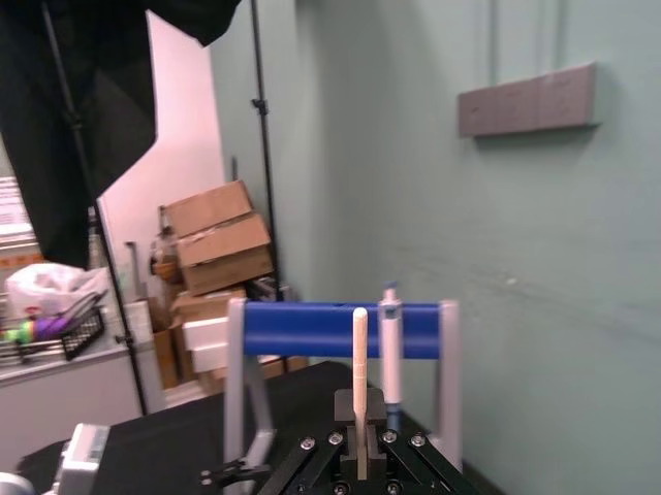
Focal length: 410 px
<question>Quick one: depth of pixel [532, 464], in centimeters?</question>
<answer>about 84.9 cm</answer>
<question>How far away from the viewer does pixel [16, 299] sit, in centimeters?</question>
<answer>about 125.6 cm</answer>
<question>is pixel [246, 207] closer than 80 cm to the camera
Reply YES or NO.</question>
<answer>NO</answer>
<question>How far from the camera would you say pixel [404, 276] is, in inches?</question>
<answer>about 44.4 in</answer>
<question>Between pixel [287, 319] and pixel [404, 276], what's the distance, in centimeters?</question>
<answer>about 64.6 cm</answer>
